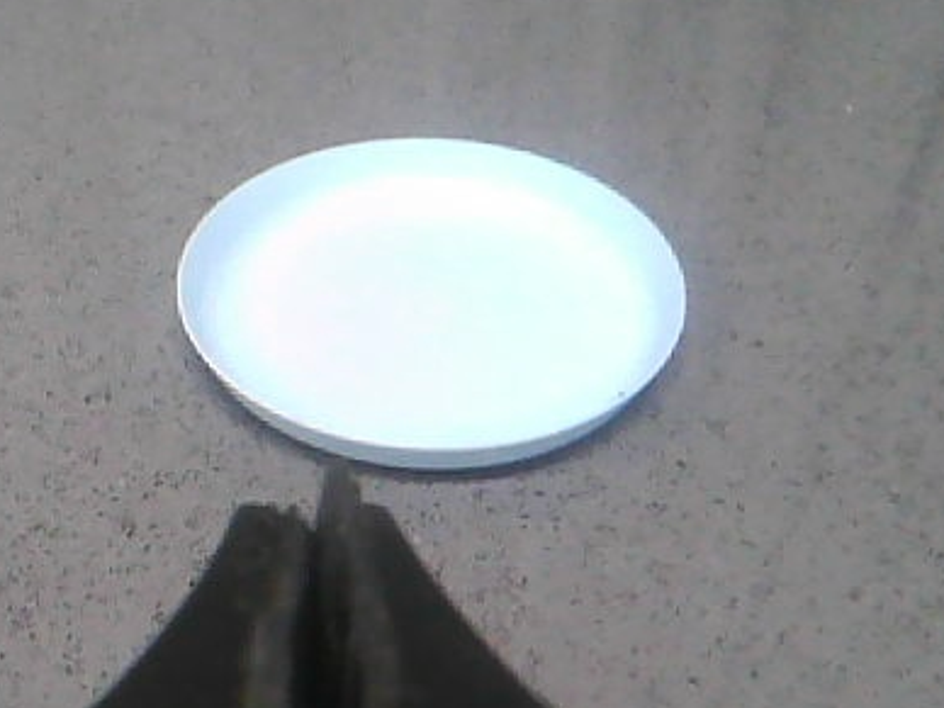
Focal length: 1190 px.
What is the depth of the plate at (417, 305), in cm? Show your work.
Physical span ≈ 18.0 cm
Edge pixels: (178, 304), (684, 304)
Span in pixels = 684 - 178 = 506 px
Depth = focal length × physical span / span in pixels = 1190 × 18.0 / 506 = 42.3 cm
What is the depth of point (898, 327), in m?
0.434
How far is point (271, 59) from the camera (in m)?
0.613
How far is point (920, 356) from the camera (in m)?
0.422
